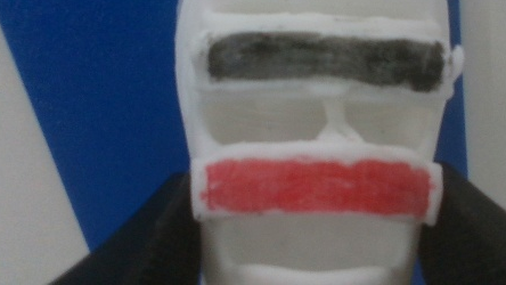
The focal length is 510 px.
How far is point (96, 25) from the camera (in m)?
0.135
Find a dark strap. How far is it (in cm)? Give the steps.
Pixel: (324, 60)
Edge pixels: (208, 54), (444, 66)
Size in pixels = sqrt((444 - 208)^2 + (66 - 54)^2) = 236 px
True size: about 4.3 cm
Depth = focal length * true size / size in pixels = 510 * 4.3 / 236 = 9.3 cm
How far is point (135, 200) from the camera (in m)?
0.153
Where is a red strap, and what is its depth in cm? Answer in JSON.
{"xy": [316, 187], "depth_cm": 8.7}
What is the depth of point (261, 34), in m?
0.088
